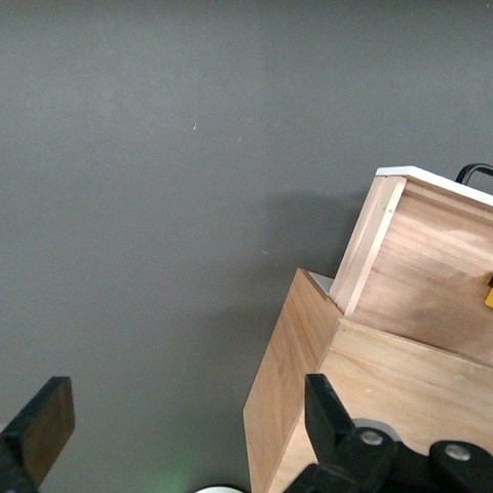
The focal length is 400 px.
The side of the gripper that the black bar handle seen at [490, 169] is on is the right.
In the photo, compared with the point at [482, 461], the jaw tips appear higher.
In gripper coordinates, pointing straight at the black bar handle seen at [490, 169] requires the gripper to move up.
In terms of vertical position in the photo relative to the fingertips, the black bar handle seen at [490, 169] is further up.
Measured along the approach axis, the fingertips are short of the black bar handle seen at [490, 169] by 27 cm.
